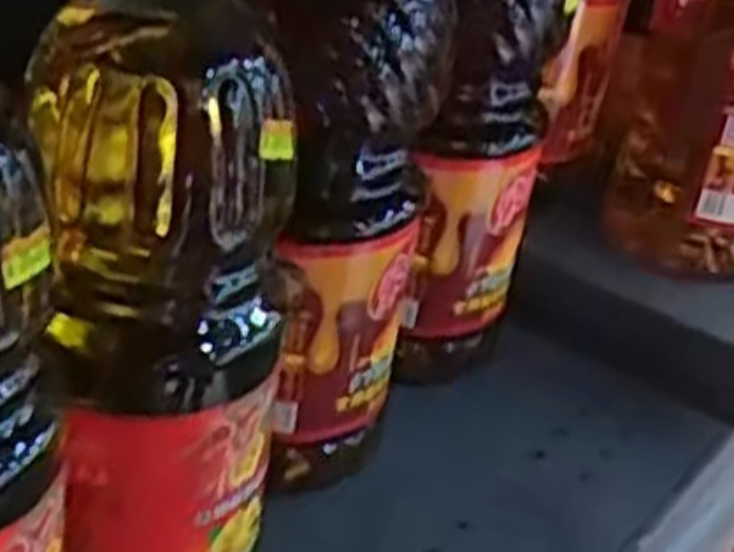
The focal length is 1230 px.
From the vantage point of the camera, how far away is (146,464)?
437 millimetres

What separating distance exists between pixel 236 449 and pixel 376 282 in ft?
0.360

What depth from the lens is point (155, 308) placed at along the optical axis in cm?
42.5

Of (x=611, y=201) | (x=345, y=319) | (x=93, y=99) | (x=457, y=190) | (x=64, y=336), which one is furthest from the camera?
(x=611, y=201)

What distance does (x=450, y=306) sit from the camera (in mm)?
642

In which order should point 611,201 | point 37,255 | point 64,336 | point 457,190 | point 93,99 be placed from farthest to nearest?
point 611,201, point 457,190, point 64,336, point 93,99, point 37,255

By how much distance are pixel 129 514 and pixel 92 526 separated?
0.57 inches

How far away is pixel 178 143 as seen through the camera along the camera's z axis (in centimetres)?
38.8

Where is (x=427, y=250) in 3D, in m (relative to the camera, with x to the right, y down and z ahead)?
(0.030, -0.013, 0.615)

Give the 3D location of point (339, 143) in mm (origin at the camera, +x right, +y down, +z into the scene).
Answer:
(-11, -52, 489)

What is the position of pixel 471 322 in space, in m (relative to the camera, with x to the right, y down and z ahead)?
(0.054, 0.024, 0.648)

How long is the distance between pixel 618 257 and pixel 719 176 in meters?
0.090

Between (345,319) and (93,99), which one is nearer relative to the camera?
(93,99)

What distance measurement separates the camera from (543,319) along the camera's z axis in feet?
2.176

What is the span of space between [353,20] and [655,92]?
1.013ft

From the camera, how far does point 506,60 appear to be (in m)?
0.577

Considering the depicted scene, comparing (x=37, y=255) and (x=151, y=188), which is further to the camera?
(x=151, y=188)

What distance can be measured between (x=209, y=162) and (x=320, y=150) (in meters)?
0.100

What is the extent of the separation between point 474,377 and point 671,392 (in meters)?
0.103

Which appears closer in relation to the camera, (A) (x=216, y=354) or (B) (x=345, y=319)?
(A) (x=216, y=354)

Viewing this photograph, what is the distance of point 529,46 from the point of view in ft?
1.881

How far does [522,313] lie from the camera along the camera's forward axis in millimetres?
665

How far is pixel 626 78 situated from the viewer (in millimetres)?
742
